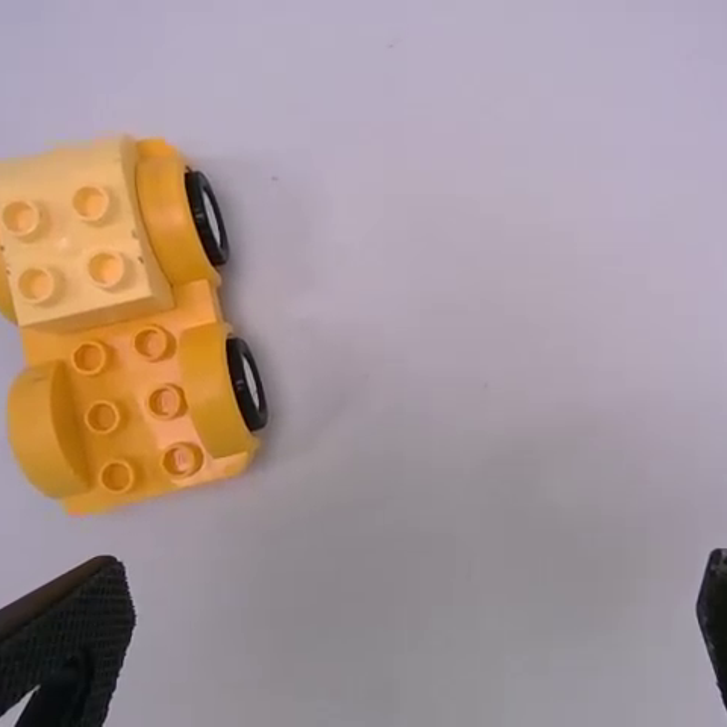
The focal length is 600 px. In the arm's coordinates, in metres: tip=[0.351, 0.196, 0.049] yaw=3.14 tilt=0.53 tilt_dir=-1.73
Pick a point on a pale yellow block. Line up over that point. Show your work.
Pale yellow block: at (82, 265)
Spot straight below the gripper: (389, 506)
Error right in the picture ~ -0.073 m
Error up in the picture ~ 0.063 m
Picture right, in the arm's axes = (cos(yaw), sin(yaw)) = (cos(3.14), sin(3.14)) = (-1.000, 0.002)
Picture up, in the arm's axes = (-sin(yaw), cos(yaw)) = (-0.002, -1.000)
Move = error right * picture right + error up * picture up = -0.073 * (-1.000, 0.002) + 0.063 * (-0.002, -1.000) = (0.073, -0.063) m
Target = tip + move = (0.351, 0.196) + (0.073, -0.063) = (0.424, 0.133) m
Distance to move = sqrt(0.073**2 + (-0.063)**2) = 0.096 m
Already lined up (within 0.02 m)? 0.096 >= 0.02, so no
